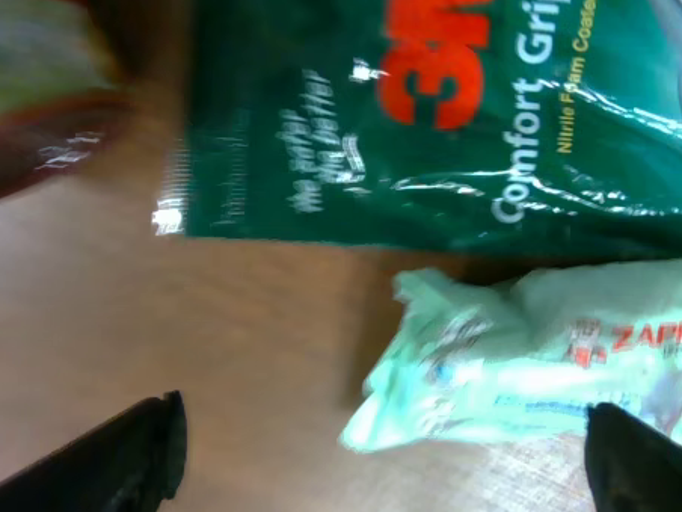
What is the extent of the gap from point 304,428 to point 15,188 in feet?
0.41

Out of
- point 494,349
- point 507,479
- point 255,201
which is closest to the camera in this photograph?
point 494,349

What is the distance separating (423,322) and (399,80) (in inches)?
2.90

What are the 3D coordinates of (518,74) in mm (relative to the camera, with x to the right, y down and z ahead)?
(53, -54, 141)

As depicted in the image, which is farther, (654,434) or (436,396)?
(436,396)

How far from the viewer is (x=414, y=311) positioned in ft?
0.50

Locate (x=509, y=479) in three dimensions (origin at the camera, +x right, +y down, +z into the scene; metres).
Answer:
(0.066, 0.088, 0.189)

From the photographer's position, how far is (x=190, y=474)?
0.20 meters

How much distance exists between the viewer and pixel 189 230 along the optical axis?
168mm

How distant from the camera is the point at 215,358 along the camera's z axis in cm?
18.4

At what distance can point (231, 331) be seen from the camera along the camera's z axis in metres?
0.18

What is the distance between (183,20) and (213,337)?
108 mm

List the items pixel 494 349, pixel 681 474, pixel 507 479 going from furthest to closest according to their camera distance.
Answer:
pixel 507 479, pixel 494 349, pixel 681 474

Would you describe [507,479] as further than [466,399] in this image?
Yes

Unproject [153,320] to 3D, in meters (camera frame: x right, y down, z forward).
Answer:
(-0.068, 0.024, 0.182)

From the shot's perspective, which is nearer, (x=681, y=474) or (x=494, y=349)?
(x=681, y=474)

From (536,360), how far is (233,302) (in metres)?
0.10

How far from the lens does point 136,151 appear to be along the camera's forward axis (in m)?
0.17

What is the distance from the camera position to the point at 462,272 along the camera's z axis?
17.1 centimetres

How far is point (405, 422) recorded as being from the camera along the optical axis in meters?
0.16

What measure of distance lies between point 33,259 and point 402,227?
0.429 feet

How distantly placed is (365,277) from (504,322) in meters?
0.05

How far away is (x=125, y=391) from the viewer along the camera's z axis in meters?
0.19
